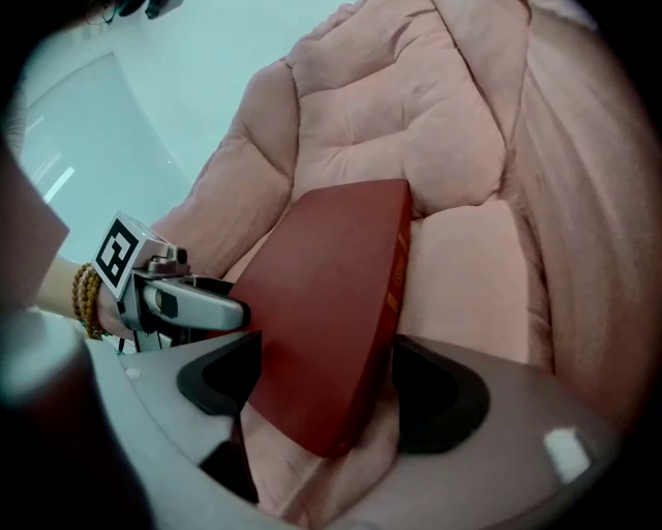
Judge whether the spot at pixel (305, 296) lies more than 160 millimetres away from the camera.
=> No
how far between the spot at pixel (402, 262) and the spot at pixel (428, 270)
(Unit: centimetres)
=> Close to 2.2 centimetres.
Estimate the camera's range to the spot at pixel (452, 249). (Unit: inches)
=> Estimated at 4.0 inches.
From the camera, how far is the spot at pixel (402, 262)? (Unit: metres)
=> 0.122 metres from the camera.
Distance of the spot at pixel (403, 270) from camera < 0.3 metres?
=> Yes
